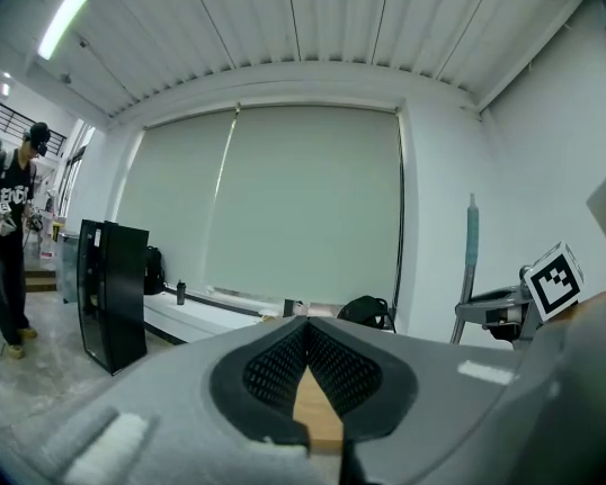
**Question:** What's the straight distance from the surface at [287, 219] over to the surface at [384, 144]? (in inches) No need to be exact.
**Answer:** Looks like 46 in.

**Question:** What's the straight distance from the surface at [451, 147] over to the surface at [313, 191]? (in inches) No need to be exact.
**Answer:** Looks like 52 in.

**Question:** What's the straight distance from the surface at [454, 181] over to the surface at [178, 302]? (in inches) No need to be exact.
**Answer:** Looks like 106 in.

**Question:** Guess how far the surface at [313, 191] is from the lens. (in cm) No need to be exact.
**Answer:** Close to 141 cm.

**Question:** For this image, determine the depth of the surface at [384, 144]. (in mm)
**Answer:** The surface at [384, 144] sits about 1371 mm away.

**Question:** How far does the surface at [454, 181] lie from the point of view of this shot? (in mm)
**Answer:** Close to 1078 mm.

